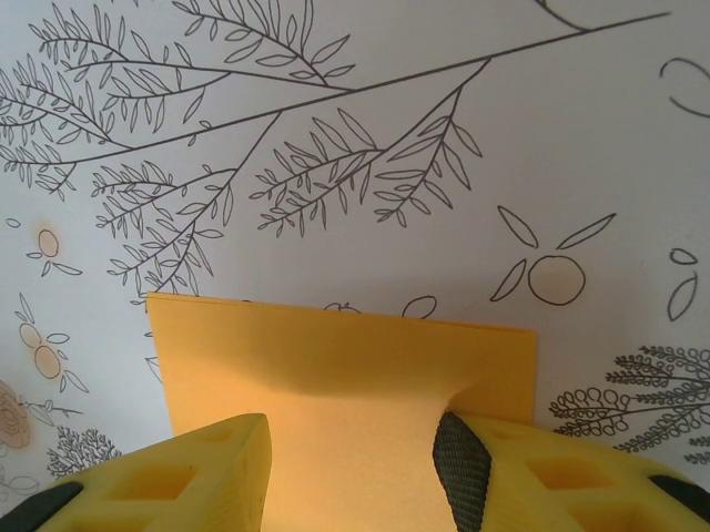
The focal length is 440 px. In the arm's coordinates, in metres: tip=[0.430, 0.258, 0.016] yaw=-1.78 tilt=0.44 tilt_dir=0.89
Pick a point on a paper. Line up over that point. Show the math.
Paper: at (353, 390)
Where the gripper would land: (369, 421)
Error right in the image ≈ -0.004 m
Error up in the image ≈ 0.007 m
Image right, in the arm's axes = (cos(yaw), sin(yaw)) = (cos(-1.78), sin(-1.78)) = (-0.208, -0.978)
Image up, in the arm's axes = (-sin(yaw), cos(yaw)) = (0.978, -0.208)
Move = error right × image right + error up × image up = -0.004 × (-0.208, -0.978) + 0.007 × (0.978, -0.208) = (0.008, 0.002) m
Goal = tip + move = (0.430, 0.258) + (0.008, 0.002) = (0.438, 0.260) m
Length of the move = √(0.008² + 0.002²) = 0.008 m
Already lined up (within 0.02 m)? 0.008 < 0.02, so yes
